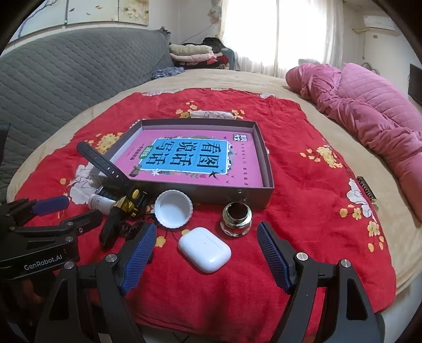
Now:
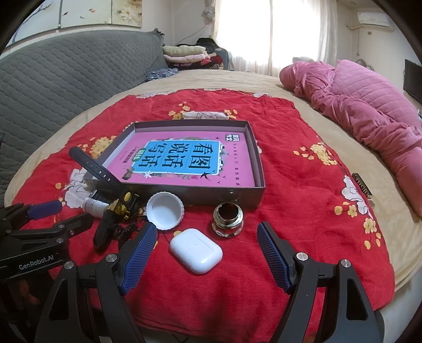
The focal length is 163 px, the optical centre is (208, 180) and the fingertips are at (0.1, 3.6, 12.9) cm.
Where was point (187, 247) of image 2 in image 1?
[195, 246]
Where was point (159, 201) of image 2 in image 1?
[168, 199]
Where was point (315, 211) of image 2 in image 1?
[321, 212]
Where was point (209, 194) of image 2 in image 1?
[218, 193]
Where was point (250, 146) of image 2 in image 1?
[258, 146]
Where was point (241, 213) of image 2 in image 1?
[250, 213]
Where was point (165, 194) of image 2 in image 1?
[174, 192]
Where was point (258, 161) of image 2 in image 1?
[266, 162]
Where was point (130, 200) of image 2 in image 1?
[139, 197]
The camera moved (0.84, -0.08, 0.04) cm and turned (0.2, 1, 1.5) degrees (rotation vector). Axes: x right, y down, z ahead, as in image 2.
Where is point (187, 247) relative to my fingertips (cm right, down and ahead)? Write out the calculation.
Same point in image 1: (195, 246)
Lens distortion: small
With the camera's turn undone = (195, 246) rotated by (-0.2, -1, -1.5) degrees = (194, 247)
Shift in x = 194 - 187 = 7 px, too small to triangulate
Depth by eye ~ 16.8 cm
Right of the camera ~ -2.3 cm
Down from the camera ~ 7.3 cm
Offset = (right, down, depth) - fingertips = (-2.3, 7.3, 16.8) - (0.1, 3.6, 12.9) = (-2.4, 3.7, 3.9) cm
If I closed now, would that point be between the fingertips? no
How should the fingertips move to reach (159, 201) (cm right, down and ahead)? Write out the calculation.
Same point in image 1: (168, 199)
Lens distortion: small
With the camera's turn undone = (168, 199) rotated by (-0.2, -1, -1.5) degrees = (165, 201)
Shift in x = 165 - 159 = 6 px, too small to triangulate
Depth by eye ~ 21.1 cm
Right of the camera ~ -6.5 cm
Down from the camera ~ 2.8 cm
Offset = (right, down, depth) - fingertips = (-6.5, 2.8, 21.1) - (0.1, 3.6, 12.9) = (-6.6, -0.8, 8.2) cm
If I closed now, would that point be between the fingertips? no
